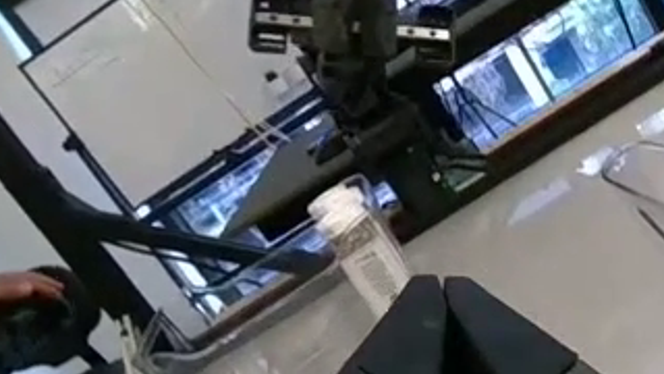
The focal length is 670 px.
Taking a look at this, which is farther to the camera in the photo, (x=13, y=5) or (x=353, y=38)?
(x=13, y=5)

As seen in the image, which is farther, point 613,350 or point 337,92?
point 337,92

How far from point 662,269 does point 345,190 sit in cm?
29.9

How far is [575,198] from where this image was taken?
0.599m

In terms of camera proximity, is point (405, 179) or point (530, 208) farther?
point (405, 179)

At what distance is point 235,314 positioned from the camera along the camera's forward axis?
2.672ft

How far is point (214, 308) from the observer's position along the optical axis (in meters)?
0.821

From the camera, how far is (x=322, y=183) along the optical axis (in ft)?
3.787

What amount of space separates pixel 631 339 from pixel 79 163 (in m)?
3.397

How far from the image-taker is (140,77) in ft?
11.260

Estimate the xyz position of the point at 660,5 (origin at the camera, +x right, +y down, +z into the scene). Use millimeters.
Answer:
(1205, -665, 2376)

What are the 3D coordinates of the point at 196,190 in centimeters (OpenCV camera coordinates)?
(-68.2, 1.6, 348.1)

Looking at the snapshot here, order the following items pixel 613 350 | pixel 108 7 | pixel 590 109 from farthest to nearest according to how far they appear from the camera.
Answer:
pixel 108 7, pixel 590 109, pixel 613 350

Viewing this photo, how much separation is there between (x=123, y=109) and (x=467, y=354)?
139.82 inches

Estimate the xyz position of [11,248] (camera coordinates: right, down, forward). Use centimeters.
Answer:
(-147.5, 28.4, 321.4)

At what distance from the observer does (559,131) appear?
0.750 m

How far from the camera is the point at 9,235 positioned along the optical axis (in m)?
3.226

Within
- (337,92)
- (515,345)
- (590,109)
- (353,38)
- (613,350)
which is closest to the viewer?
(515,345)

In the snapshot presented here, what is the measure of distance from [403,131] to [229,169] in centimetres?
278.2

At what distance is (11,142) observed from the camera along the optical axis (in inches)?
30.45

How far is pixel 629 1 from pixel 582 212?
2.293 m

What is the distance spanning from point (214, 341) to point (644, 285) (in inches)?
21.06

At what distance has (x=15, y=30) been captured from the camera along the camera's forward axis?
343.8cm
